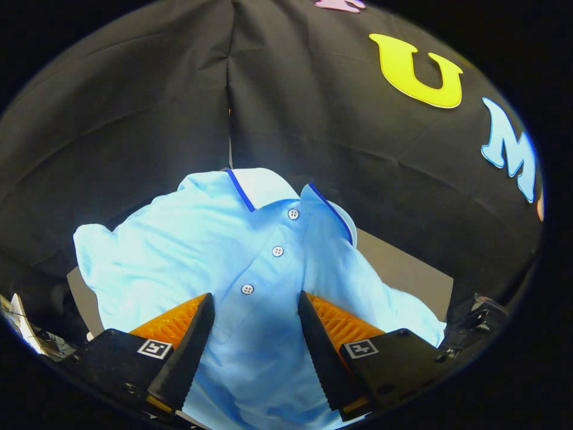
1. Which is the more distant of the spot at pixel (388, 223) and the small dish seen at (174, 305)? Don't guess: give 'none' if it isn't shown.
none
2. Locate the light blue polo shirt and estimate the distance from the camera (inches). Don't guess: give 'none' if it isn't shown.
(208, 251), 6.1 in
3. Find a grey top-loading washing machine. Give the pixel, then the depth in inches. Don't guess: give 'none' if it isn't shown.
none
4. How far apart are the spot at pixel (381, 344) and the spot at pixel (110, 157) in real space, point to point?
27.1 in
